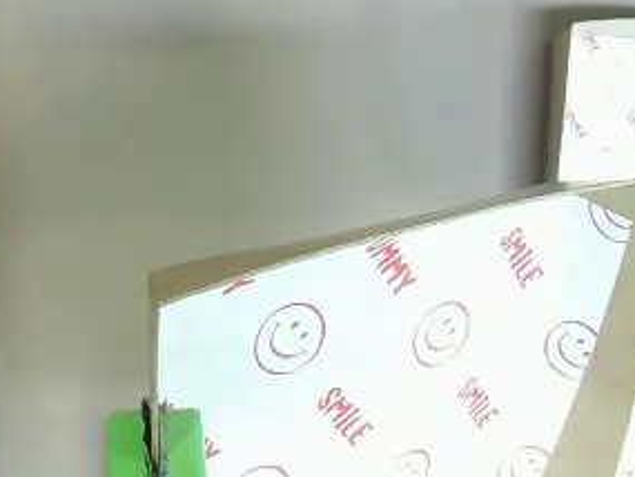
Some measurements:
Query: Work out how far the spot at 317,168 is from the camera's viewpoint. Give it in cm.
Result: 37.2 centimeters
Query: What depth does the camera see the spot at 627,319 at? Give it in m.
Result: 0.195 meters
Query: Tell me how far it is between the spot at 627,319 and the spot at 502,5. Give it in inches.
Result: 8.7 inches
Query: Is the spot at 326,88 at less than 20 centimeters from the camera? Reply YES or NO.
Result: NO
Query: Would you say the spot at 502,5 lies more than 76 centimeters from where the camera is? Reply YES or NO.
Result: NO
